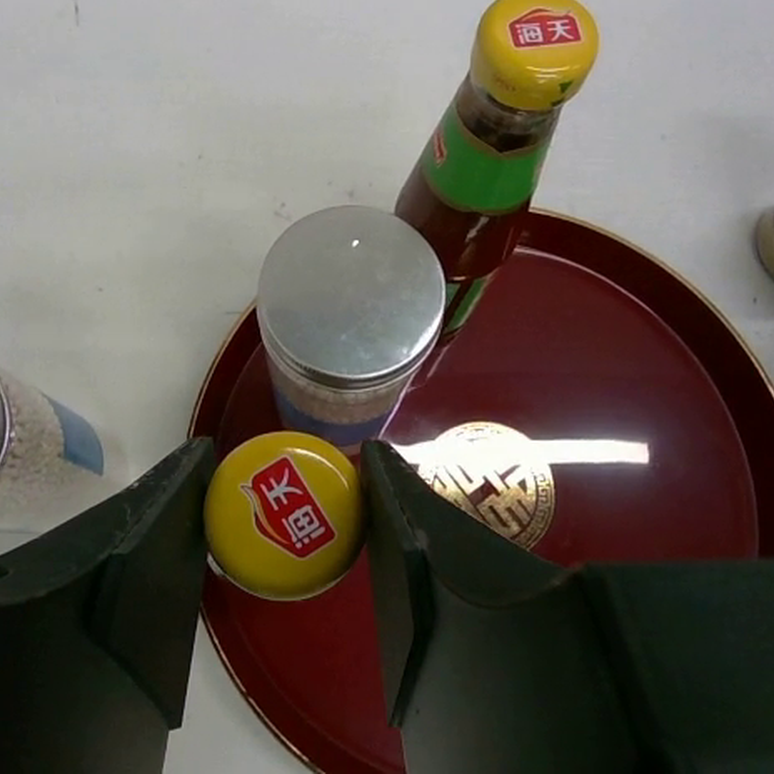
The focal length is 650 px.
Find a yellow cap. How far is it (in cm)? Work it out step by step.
Position in the image: (537, 35)
Edges: (477, 30), (591, 68)
Size in the image = √((591 − 477)² + (68 − 30)²) = 120 px
Actual size ≈ 3.3 cm
Distance from the camera = focal length × actual size ÷ size in the image = 650 × 3.3 ÷ 120 = 17.9 cm
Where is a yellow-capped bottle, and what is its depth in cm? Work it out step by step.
Position in the image: (466, 194)
Edges: (433, 134), (536, 182)
Size in the image = √((536 − 433)² + (182 − 134)²) = 114 px
Actual size ≈ 3.8 cm
Distance from the camera = focal length × actual size ÷ size in the image = 650 × 3.8 ÷ 114 = 21.7 cm
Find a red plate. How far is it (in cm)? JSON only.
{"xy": [589, 344], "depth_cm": 35.0}
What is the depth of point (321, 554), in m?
0.124
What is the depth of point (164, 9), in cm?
41.1
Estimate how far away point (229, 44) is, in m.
0.404
